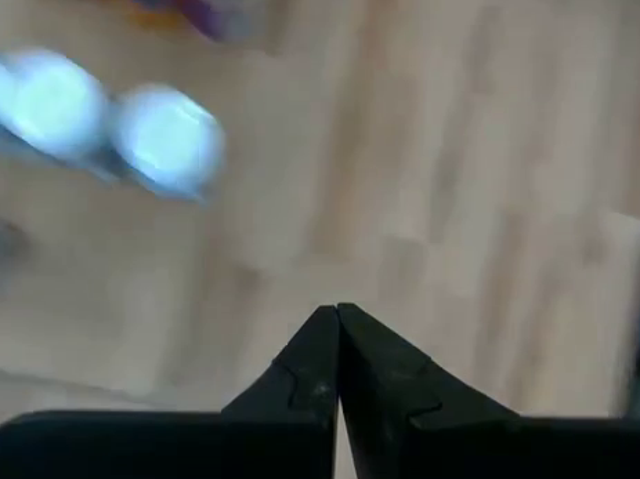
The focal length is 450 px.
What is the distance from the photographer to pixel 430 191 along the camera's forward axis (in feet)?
1.376

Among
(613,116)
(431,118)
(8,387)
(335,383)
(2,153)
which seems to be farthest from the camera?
(613,116)

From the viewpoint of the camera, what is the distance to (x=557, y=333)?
17.98 inches

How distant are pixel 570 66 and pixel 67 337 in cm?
50.9

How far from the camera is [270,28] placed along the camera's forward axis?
14.95 inches

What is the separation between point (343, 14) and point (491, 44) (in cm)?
14.6

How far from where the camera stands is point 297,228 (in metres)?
0.390

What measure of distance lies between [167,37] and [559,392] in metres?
0.481

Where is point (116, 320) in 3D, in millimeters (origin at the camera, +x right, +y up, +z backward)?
(-146, -59, -312)

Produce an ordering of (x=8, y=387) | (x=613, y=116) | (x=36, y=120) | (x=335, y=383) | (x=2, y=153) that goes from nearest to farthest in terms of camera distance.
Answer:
1. (x=335, y=383)
2. (x=36, y=120)
3. (x=2, y=153)
4. (x=8, y=387)
5. (x=613, y=116)

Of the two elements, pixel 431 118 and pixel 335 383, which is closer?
pixel 335 383

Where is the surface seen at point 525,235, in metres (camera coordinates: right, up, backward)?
(0.198, 0.004, -0.445)

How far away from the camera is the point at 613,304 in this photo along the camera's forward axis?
1.546 feet

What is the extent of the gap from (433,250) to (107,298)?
282 mm

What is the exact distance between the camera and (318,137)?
0.392 metres

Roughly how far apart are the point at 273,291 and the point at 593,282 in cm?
32.5

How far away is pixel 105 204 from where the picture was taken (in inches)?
12.15

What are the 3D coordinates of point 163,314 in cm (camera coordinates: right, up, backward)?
(-11.4, -5.5, -32.0)

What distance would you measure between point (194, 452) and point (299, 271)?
35.7 centimetres

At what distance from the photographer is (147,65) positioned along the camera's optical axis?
12.35 inches

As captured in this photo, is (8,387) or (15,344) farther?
(8,387)

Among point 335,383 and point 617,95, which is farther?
point 617,95

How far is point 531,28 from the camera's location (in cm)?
44.2
